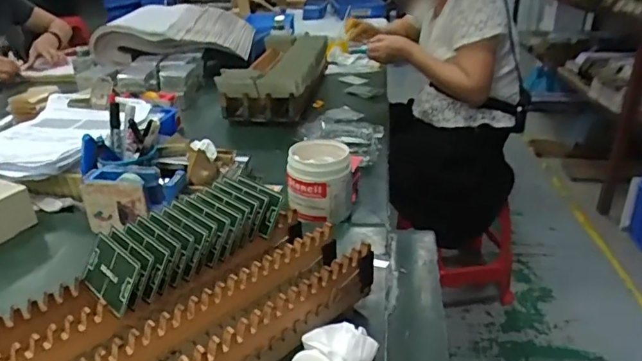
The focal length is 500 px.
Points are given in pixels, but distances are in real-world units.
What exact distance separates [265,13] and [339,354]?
1.69 m

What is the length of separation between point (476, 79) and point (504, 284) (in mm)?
664

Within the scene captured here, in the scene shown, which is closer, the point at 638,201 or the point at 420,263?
the point at 420,263

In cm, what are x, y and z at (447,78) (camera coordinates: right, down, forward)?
(37.2, -30.2, 146.6)

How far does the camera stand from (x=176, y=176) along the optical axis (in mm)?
656

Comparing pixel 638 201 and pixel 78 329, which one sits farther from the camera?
pixel 638 201

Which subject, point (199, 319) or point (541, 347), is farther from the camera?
point (541, 347)

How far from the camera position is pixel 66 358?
41.9 cm

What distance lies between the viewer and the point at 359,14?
6.634 feet

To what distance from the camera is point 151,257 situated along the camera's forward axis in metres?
0.45

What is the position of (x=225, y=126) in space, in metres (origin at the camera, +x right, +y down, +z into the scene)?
(-0.216, -0.122, 1.118)

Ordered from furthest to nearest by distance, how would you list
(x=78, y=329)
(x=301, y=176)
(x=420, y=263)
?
1. (x=301, y=176)
2. (x=420, y=263)
3. (x=78, y=329)

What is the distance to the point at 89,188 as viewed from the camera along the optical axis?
65.1 centimetres

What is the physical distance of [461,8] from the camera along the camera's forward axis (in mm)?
1291

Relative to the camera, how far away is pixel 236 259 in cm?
53.3

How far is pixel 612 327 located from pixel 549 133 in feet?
4.11

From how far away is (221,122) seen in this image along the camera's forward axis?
43.71 inches

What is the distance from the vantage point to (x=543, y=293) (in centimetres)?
174.8

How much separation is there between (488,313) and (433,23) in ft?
3.06

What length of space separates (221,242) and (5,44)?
1.45m

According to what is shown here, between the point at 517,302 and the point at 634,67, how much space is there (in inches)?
47.61

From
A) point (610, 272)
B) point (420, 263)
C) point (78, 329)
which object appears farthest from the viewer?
point (610, 272)

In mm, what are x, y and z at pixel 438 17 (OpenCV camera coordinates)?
(330, -458, 1401)
